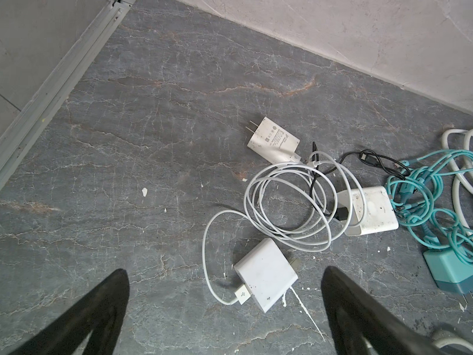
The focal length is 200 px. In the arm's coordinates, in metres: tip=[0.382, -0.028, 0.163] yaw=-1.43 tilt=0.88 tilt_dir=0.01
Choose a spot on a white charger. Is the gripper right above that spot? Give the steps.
White charger: pixel (265, 274)
Spot straight below the gripper: (206, 268)
Error right in the picture ≈ 0.062 m
Error up in the picture ≈ -0.005 m
Picture right, in the arm's axes = (cos(yaw), sin(yaw)) = (cos(-1.43), sin(-1.43)) = (0.140, -0.990)
Picture up, in the arm's axes = (-sin(yaw), cos(yaw)) = (0.990, 0.140)
Move = error right × picture right + error up × picture up = 0.062 × (0.140, -0.990) + (-0.005) × (0.990, 0.140) = (0.004, -0.062) m
Goal = tip + move = (0.382, -0.028) + (0.004, -0.062) = (0.386, -0.090) m
Distance to move = √(0.004² + (-0.062)²) = 0.062 m
Lined up (within 0.02 m)? 0.062 ≥ 0.02, so no
